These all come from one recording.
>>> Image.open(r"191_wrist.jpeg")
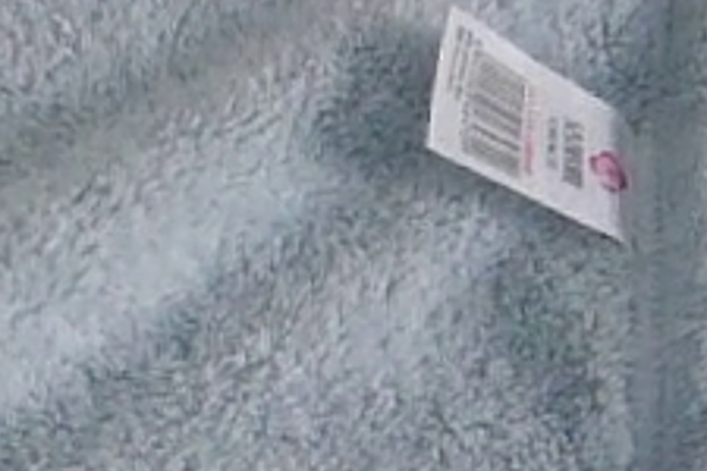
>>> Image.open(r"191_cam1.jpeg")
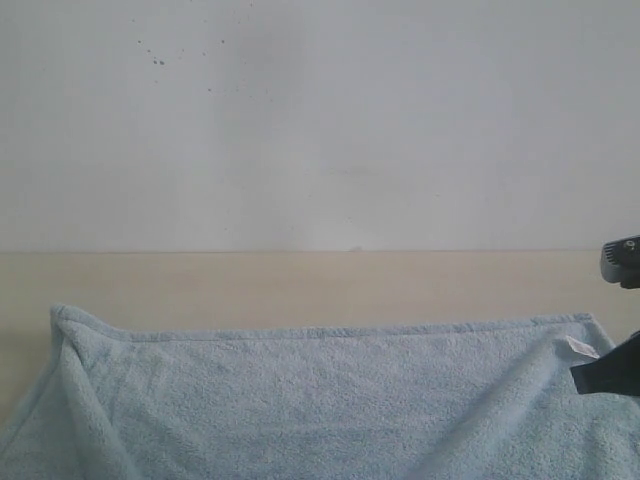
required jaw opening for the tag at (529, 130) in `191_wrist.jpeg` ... 0.04 metres
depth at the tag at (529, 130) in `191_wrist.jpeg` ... 0.27 metres
